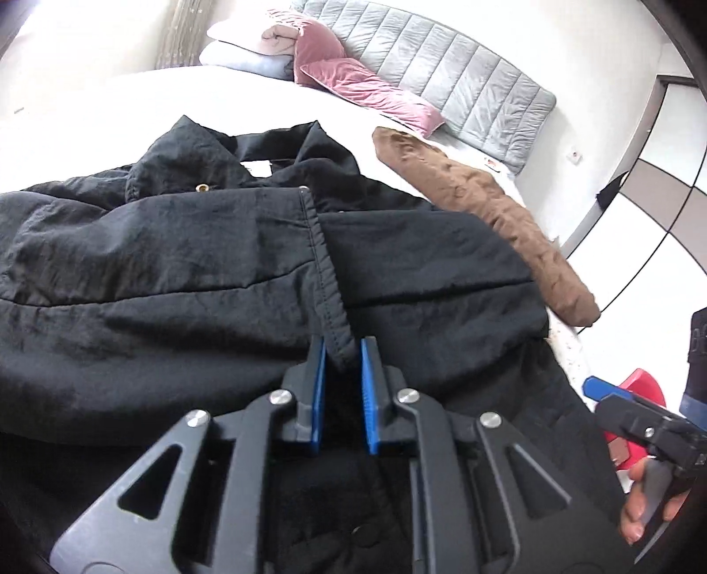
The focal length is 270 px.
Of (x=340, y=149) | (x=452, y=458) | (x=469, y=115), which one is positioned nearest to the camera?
(x=452, y=458)

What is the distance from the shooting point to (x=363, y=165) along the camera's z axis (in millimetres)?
460

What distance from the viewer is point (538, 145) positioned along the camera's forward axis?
1.177 meters

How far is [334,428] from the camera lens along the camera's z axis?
122 mm

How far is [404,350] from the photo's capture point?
0.168m

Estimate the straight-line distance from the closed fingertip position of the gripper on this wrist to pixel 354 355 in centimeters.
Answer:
1.0

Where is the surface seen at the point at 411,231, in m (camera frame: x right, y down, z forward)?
(0.067, -0.048, 0.262)

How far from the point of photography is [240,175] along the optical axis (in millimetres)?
227

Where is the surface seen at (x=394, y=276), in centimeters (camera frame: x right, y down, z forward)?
(4.0, -0.2, 21.1)

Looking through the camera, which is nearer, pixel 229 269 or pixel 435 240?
pixel 229 269

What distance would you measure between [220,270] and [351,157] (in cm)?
22.0

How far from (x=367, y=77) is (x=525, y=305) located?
1.312 metres

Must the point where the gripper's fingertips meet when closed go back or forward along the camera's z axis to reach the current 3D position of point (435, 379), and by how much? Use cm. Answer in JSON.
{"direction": "forward", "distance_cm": 2.8}

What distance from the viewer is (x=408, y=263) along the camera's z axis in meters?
0.231

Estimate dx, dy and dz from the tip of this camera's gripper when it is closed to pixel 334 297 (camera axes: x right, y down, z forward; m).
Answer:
(-0.004, -0.025, 0.010)

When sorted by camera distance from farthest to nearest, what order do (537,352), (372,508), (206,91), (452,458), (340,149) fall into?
(206,91) → (340,149) → (537,352) → (372,508) → (452,458)

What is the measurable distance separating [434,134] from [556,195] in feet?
3.182

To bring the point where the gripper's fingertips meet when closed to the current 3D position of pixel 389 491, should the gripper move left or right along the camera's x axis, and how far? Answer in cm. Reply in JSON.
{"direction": "right", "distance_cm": 2.5}

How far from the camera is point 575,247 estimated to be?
4.351ft

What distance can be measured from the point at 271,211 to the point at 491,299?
0.206 metres

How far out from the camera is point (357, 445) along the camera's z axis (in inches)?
4.91

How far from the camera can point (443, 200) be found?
0.438 meters

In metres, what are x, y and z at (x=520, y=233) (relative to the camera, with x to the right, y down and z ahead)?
(0.315, -0.080, 0.405)

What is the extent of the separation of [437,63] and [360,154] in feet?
3.926

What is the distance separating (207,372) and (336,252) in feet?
0.423

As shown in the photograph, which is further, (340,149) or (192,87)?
(192,87)

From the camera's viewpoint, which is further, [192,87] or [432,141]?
[432,141]
